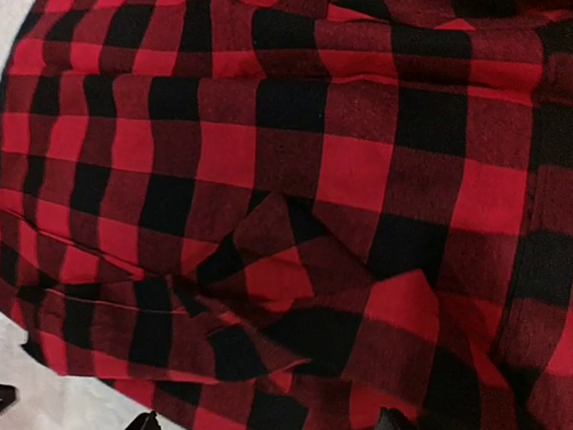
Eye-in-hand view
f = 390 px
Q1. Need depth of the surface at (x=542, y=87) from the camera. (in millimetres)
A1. 175 millimetres

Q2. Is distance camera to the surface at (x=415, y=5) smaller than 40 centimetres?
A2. yes

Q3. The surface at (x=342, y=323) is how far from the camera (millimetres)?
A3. 169 millimetres

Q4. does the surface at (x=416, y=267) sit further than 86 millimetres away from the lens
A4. yes

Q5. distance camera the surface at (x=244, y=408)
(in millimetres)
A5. 237 millimetres

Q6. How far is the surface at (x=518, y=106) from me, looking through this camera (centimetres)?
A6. 18.8 centimetres

